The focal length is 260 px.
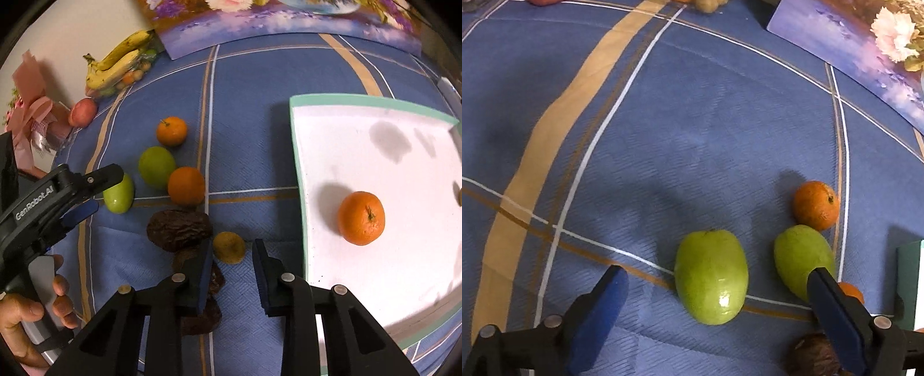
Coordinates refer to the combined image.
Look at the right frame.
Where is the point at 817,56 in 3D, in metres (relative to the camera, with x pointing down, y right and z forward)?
(-0.172, 0.156, 0.271)

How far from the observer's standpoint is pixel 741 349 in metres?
0.133

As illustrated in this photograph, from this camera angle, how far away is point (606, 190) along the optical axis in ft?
0.490

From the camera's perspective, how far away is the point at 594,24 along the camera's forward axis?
200 mm

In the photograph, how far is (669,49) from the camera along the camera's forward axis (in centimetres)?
20.5

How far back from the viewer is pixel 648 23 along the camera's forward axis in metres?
0.214

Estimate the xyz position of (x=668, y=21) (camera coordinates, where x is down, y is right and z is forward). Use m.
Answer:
(-0.170, -0.029, 0.223)

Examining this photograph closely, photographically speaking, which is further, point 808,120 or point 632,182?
point 808,120

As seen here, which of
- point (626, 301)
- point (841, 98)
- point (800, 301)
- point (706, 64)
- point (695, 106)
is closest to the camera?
point (626, 301)

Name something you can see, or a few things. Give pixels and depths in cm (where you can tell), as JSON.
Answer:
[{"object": "green fruit", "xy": [710, 276], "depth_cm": 11.4}, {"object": "flower painting", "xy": [921, 11]}, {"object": "orange", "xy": [817, 205], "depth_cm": 15.6}]

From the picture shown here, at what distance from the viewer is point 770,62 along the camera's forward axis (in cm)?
23.4

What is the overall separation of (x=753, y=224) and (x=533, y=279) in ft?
0.468

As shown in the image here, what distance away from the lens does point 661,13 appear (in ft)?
0.745

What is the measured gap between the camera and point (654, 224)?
14.9cm

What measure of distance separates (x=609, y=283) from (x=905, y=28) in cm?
39.9

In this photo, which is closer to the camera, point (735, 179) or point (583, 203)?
point (583, 203)

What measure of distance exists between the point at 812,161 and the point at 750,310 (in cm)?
12.9

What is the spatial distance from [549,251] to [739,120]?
0.531 ft
